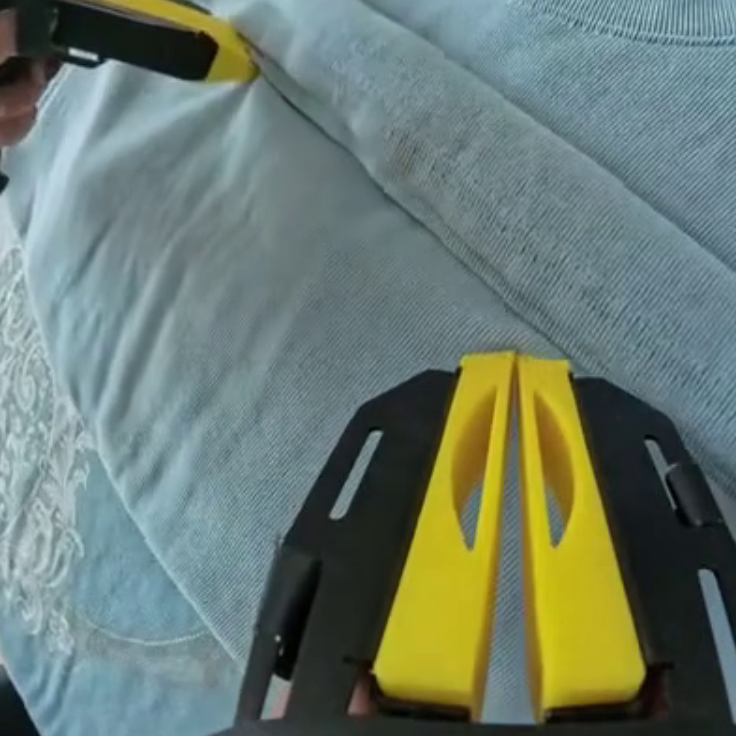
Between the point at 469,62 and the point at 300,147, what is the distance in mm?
134

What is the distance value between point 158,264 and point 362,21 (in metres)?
0.24

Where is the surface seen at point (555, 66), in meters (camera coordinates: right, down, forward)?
(0.114, -0.204, 0.306)

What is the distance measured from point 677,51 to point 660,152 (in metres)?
0.07

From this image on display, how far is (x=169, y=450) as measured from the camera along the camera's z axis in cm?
39.9

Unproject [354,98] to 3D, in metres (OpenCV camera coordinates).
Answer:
(-0.017, -0.186, 0.349)

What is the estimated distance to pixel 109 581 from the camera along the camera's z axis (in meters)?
0.52

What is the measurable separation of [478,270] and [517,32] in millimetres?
174

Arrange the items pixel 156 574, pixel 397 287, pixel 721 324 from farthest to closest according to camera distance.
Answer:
pixel 156 574, pixel 397 287, pixel 721 324

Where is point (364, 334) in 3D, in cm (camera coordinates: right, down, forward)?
(-0.3, -2.1, 33.8)

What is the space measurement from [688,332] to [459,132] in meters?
0.19

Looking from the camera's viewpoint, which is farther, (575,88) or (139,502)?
(139,502)

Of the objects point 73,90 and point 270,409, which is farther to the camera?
point 73,90

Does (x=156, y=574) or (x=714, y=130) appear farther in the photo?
(x=156, y=574)

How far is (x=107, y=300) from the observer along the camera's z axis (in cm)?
44.0

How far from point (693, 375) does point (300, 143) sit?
12.04 inches

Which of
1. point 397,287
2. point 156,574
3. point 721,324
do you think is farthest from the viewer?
point 156,574

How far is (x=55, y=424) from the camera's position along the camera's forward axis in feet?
1.86

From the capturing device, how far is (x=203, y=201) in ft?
1.31

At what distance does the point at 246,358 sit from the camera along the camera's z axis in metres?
0.37

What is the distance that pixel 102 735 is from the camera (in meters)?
0.55

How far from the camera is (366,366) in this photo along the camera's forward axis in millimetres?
335

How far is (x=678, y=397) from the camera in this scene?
0.823 feet
